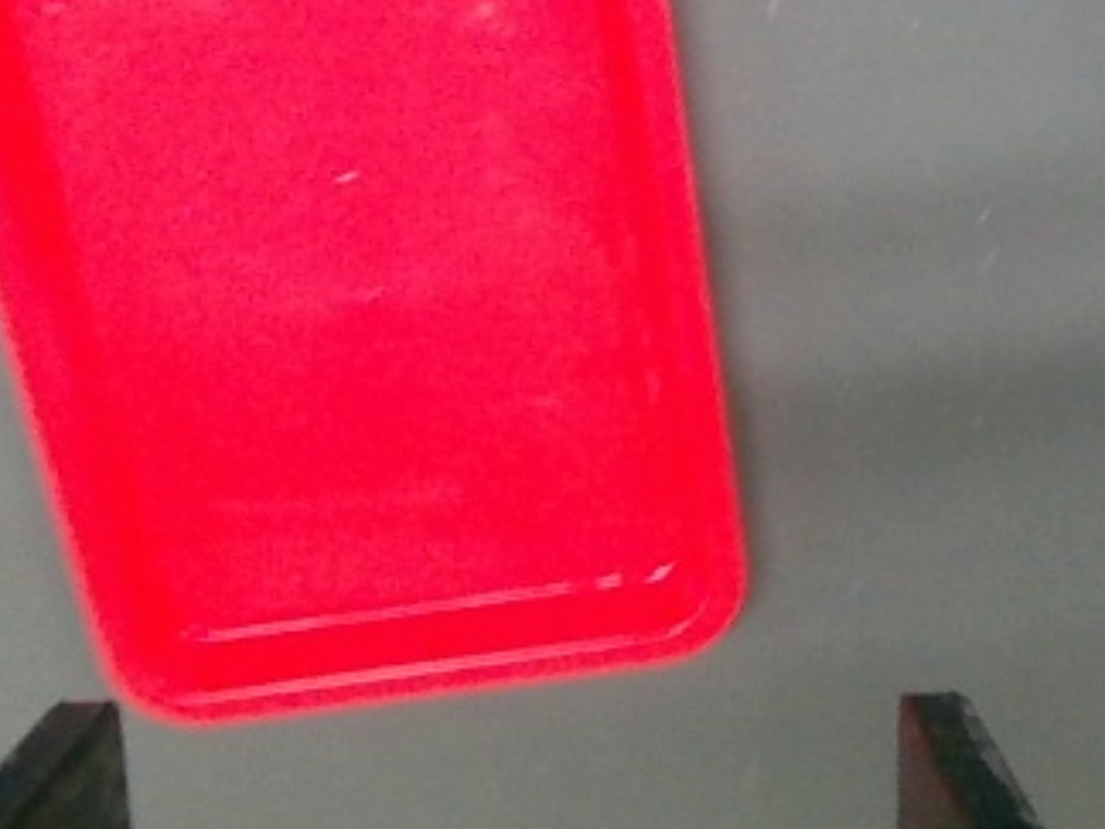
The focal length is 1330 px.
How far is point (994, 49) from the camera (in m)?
0.501
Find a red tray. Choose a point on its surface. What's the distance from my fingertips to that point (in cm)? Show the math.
Where the fingertips would meet: at (517, 784), depth: about 16.4 cm
Red tray: at (312, 131), depth: about 50.7 cm
Ahead = object depth - fingertip depth = 50.7 - 16.4 = 34.3 cm
Right of the fingertips: about -10.0 cm
Down from the fingertips: about -12.1 cm
Distance = sqrt(ahead^2 + right^2 + down^2) = sqrt(34.3^2 + (-10.0)^2 + (-12.1)^2) = 37.7 cm
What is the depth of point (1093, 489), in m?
0.554
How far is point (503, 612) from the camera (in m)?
0.561
